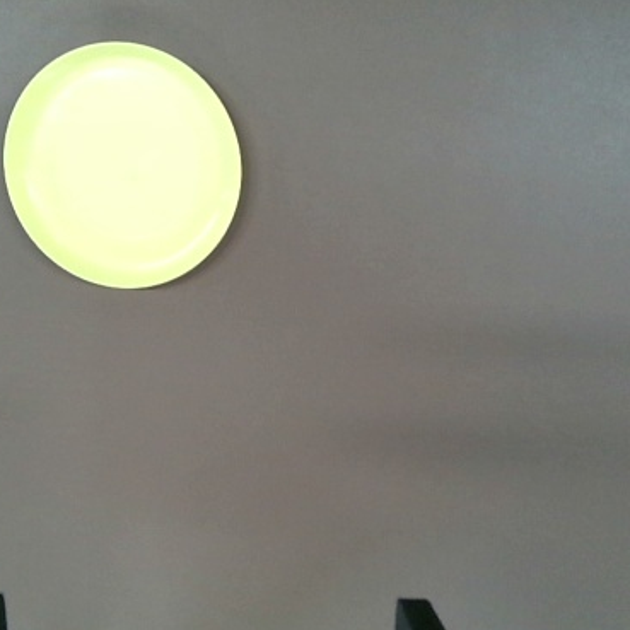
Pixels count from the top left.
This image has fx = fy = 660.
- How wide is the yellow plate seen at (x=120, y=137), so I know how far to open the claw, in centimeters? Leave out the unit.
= 18.6
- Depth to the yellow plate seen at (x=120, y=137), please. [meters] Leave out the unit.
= 0.523
